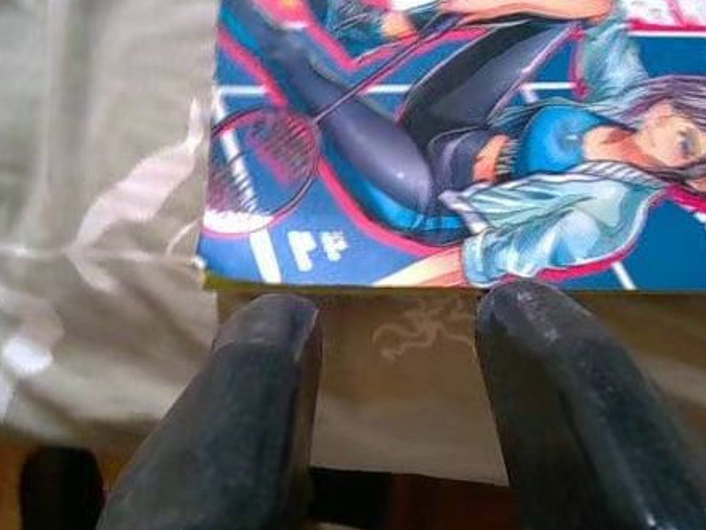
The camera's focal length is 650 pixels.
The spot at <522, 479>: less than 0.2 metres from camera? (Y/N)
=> Y.
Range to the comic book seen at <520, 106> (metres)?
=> About 0.237 metres.
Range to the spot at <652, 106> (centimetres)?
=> About 23.2 centimetres.
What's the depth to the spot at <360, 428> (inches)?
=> About 10.2 inches.
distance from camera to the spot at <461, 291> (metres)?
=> About 0.234 metres.
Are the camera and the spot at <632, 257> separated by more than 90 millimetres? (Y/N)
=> Y.
